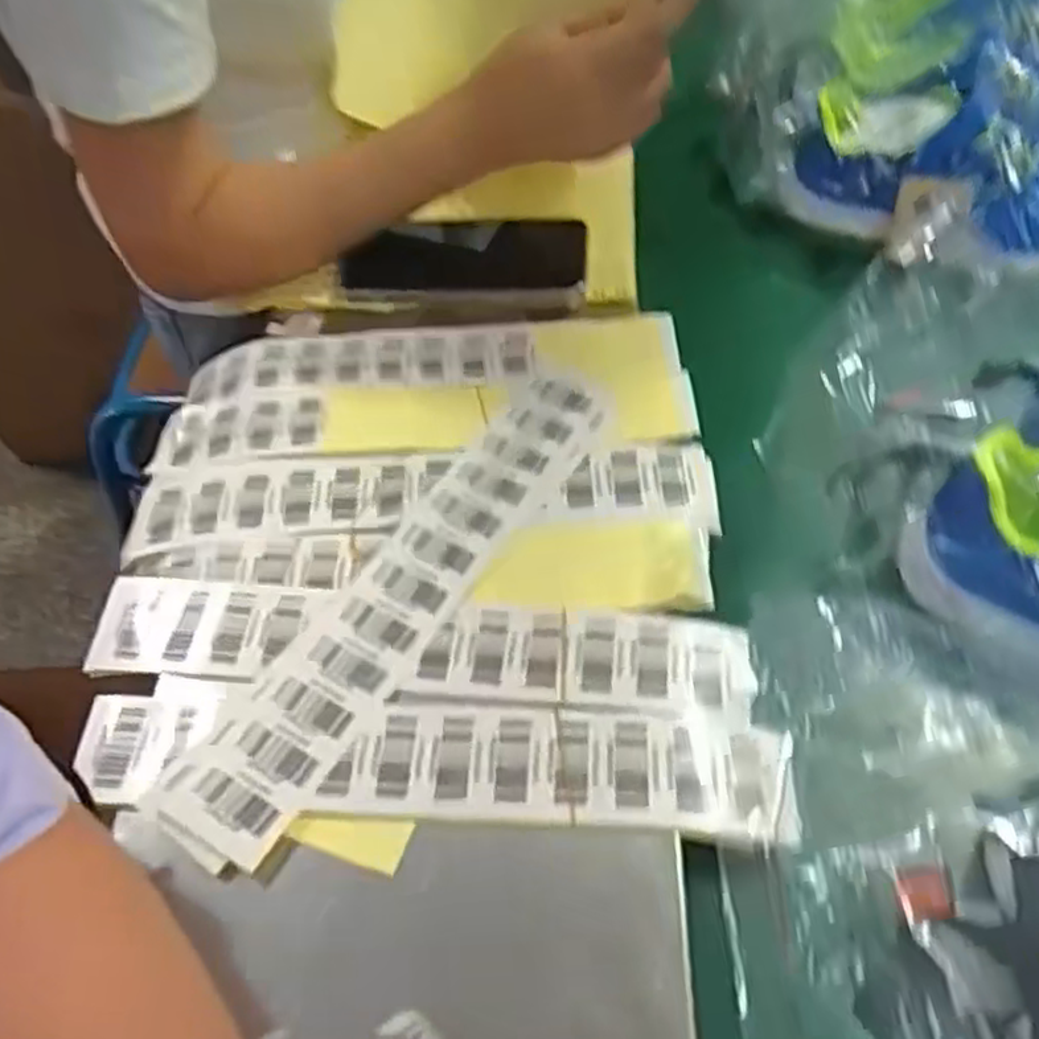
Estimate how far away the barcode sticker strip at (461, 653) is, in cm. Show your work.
Opposite edges: (99, 623), (754, 671)
Real size parallel to the image plane ≈ 31.4 cm
Apparent size = √((754 - 99)² + (671 - 623)²) = 657 px
Focal length ≈ 910 px
Depth = focal length · real size / apparent size = 910 · 31.4 / 657 = 43.5 cm
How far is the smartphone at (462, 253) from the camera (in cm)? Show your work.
Opposite edges: (339, 261), (586, 256)
Real size parallel to the image plane ≈ 18.0 cm
Apparent size = √((586 - 339)² + (261 - 256)²) = 247 px
Depth = focal length · real size / apparent size = 910 · 18.0 / 247 = 66.3 cm
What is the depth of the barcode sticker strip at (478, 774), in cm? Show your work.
Opposite edges: (83, 741), (786, 783)
Real size parallel to the image plane ≈ 31.1 cm
Apparent size = √((786 - 83)² + (783 - 741)²) = 704 px
Depth = focal length · real size / apparent size = 910 · 31.1 / 704 = 40.2 cm
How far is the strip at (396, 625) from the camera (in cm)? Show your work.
Opposite edges: (596, 393), (186, 850)
Real size parallel to the image plane ≈ 31.0 cm
Apparent size = √((596 - 186)² + (850 - 393)²) = 614 px
Depth = focal length · real size / apparent size = 910 · 31.0 / 614 = 45.9 cm
